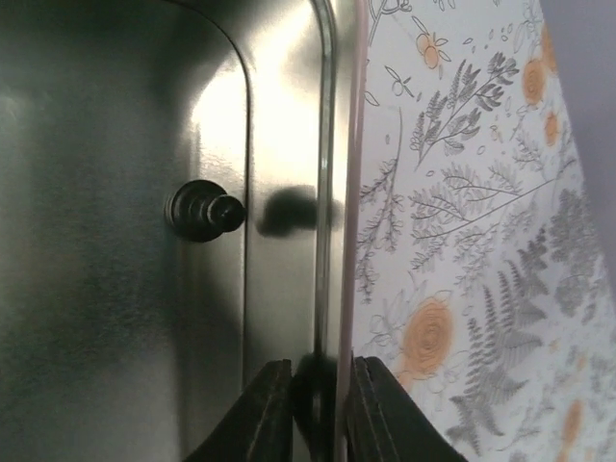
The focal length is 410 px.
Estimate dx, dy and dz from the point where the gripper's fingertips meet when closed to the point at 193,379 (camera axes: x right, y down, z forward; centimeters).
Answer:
(-4.3, 1.5, 4.4)

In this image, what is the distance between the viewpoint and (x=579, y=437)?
36.0 centimetres

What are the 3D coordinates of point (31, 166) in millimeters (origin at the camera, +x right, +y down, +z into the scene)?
(-72, -17, 109)

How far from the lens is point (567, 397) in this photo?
13.12 inches

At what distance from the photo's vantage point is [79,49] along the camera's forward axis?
11.4 cm

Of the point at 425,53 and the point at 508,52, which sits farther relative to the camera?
the point at 508,52

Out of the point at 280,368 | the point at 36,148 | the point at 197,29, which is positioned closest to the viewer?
the point at 280,368

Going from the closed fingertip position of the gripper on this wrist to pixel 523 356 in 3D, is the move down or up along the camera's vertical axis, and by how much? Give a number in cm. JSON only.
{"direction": "down", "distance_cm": 5.2}

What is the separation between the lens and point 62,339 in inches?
4.60

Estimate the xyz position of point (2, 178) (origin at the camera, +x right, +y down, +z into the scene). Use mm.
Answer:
(-77, -13, 105)

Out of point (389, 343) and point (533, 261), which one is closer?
point (389, 343)

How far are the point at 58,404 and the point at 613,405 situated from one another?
0.50 m

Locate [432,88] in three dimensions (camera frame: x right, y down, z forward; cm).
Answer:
(6.0, -6.8, 19.7)

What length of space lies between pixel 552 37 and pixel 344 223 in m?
0.34

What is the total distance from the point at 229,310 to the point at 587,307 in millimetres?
334

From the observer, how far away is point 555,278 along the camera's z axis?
29.9 cm

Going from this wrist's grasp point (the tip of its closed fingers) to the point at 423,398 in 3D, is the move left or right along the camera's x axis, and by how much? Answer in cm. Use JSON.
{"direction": "right", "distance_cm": 5.6}

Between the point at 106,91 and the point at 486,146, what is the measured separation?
0.633ft

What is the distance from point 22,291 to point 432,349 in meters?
0.18

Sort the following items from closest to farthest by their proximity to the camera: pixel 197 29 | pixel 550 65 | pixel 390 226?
1. pixel 197 29
2. pixel 390 226
3. pixel 550 65

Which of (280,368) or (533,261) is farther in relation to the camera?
(533,261)

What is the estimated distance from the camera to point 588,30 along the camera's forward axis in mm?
308

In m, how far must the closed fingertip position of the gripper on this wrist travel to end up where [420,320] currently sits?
0.12

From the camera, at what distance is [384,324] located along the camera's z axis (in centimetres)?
18.9

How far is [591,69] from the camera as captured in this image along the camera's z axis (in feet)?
1.06

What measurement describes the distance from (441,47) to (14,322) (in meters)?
0.20

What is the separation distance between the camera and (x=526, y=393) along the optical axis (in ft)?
0.94
